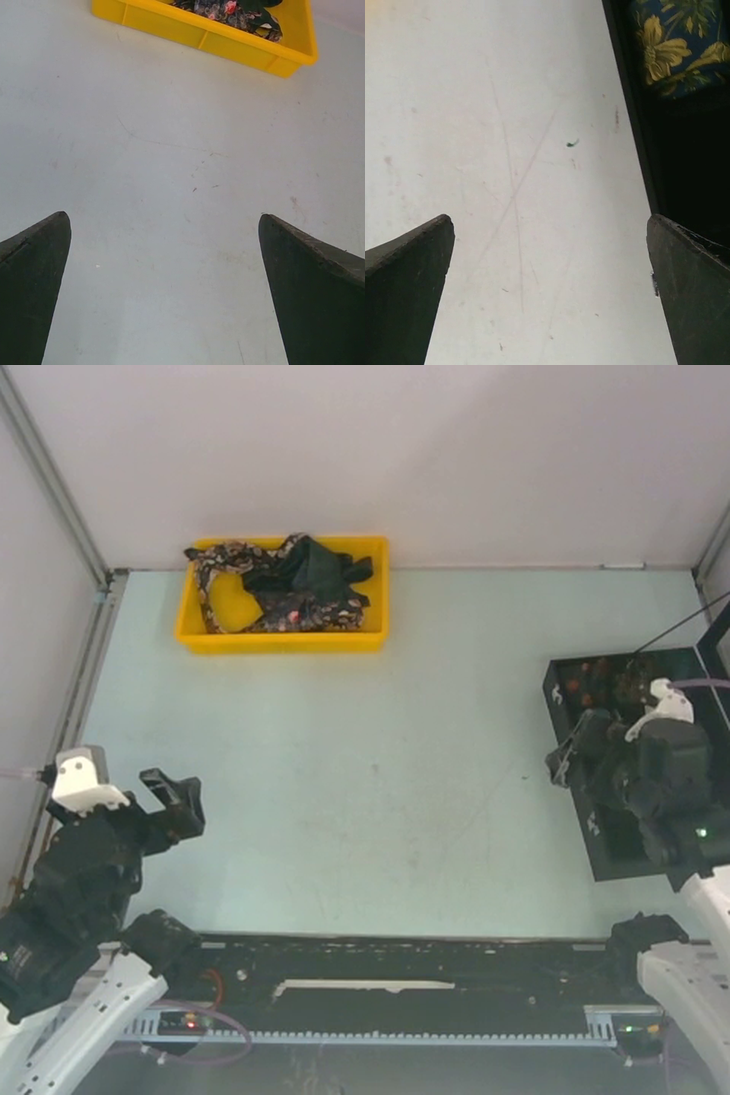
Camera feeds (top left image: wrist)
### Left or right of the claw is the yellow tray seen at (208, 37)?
Should be right.

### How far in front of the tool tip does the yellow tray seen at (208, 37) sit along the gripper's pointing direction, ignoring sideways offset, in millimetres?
411 millimetres more.

